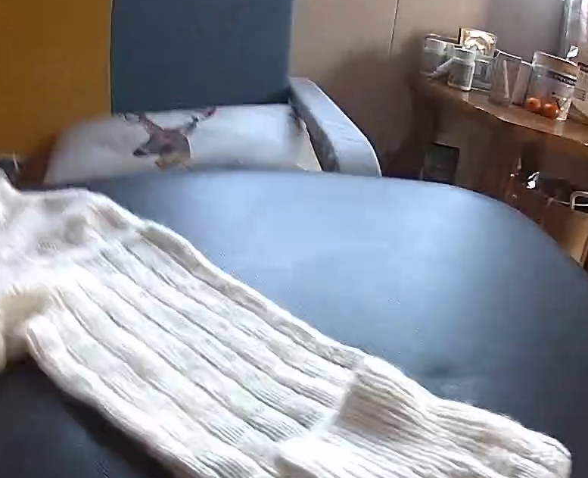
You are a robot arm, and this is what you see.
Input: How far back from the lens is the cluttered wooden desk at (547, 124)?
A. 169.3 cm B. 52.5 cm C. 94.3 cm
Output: C. 94.3 cm
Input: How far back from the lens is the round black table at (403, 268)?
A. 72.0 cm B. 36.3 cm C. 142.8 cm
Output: B. 36.3 cm
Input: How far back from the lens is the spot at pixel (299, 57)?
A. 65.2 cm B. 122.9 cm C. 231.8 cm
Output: B. 122.9 cm
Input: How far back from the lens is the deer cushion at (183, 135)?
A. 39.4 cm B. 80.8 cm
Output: B. 80.8 cm
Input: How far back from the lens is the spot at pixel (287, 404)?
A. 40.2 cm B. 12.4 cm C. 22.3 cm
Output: C. 22.3 cm
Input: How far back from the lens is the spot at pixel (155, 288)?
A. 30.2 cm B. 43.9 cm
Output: A. 30.2 cm
